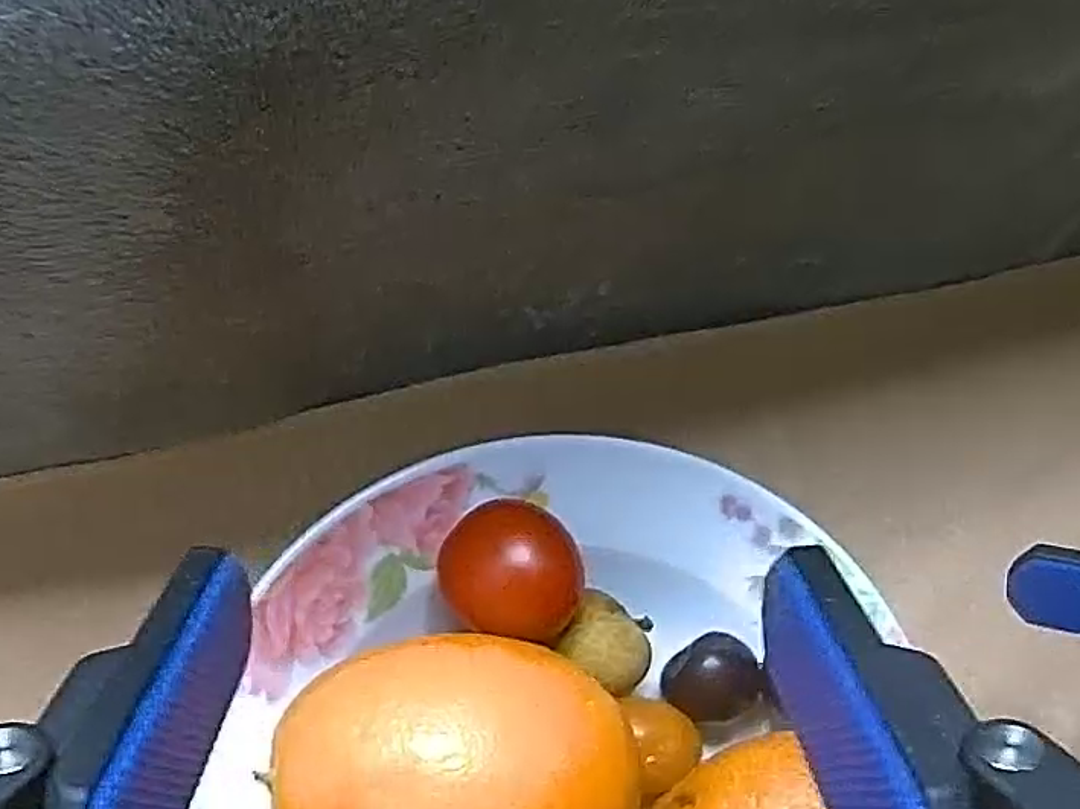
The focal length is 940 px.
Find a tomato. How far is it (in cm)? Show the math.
Location: (512, 573)
Endpoints: (439, 551), (583, 583)
Apparent size = √((583 − 439)² + (583 − 551)²) = 148 px
Real size ≈ 3.2 cm
Distance from the camera = focal length × real size / apparent size = 940 × 3.2 / 148 = 20.3 cm
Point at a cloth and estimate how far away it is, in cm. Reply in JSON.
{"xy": [1045, 374], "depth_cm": 29.8}
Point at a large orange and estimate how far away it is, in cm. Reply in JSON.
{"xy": [453, 786], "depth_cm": 15.3}
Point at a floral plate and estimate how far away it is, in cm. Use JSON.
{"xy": [681, 540], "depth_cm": 23.1}
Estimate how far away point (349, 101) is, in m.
0.146
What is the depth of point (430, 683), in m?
0.167
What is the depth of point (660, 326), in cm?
26.2
